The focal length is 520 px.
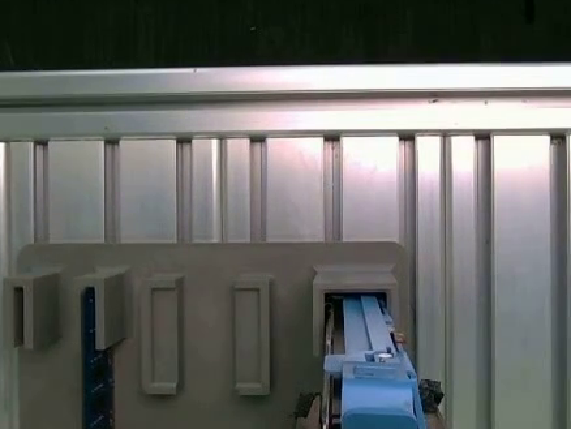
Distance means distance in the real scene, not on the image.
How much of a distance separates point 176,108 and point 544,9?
0.992 m

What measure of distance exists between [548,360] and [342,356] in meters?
0.167

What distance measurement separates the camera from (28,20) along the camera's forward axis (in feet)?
3.713

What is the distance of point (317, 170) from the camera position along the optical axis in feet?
0.891

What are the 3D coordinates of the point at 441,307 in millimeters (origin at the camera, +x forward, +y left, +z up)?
(267, -82, -49)

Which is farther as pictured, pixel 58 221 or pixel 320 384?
pixel 58 221

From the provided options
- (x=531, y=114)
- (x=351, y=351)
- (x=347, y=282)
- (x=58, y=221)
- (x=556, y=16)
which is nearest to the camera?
(x=351, y=351)

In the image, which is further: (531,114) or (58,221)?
(58,221)

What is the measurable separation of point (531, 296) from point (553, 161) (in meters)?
0.073

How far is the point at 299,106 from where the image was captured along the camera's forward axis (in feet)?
0.891

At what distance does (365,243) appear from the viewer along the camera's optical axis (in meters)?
0.265

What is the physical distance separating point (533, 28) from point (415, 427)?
1.093 meters

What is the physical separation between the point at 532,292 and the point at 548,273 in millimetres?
13

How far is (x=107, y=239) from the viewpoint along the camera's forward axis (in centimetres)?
28.6

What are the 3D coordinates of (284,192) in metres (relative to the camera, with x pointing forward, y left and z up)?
(0.274, 0.000, 0.012)

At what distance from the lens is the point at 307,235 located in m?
0.273

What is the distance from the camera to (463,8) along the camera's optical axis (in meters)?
1.011

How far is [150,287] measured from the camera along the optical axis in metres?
0.267

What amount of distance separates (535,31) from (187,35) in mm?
719

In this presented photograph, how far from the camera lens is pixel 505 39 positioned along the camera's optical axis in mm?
1003

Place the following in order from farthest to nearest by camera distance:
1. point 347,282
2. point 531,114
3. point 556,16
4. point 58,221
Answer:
1. point 556,16
2. point 58,221
3. point 531,114
4. point 347,282

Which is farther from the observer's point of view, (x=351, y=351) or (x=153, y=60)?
(x=153, y=60)

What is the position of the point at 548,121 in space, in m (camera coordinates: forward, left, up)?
(0.256, -0.138, 0.048)
